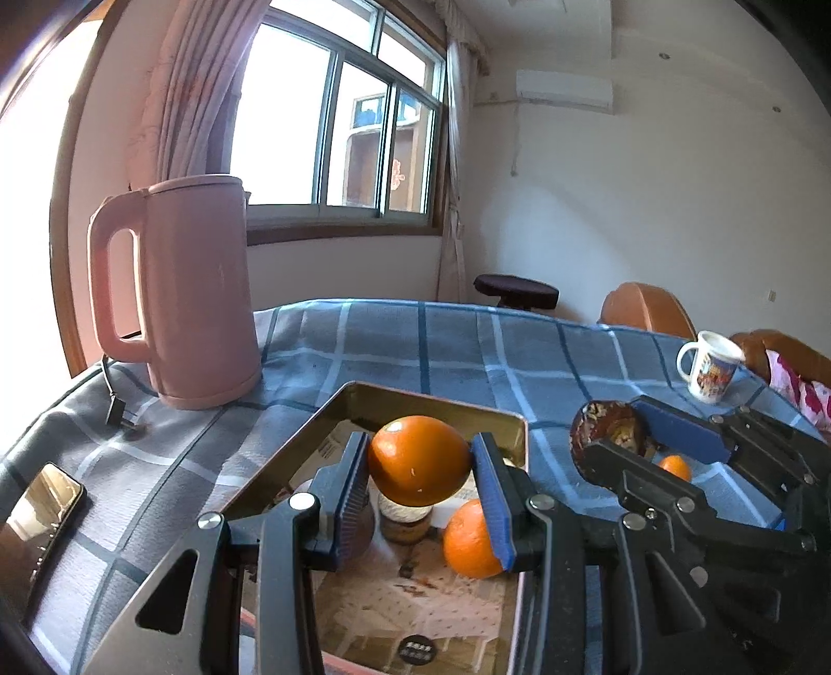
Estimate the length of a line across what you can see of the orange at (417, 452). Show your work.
Actual span ≈ 3.3 cm
Edge pixels: (411, 415), (428, 506)
Apparent span = sqrt((428 - 411)^2 + (506 - 415)^2) = 93 px
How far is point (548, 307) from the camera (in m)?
2.09
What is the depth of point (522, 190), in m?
2.25
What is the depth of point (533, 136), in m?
2.02
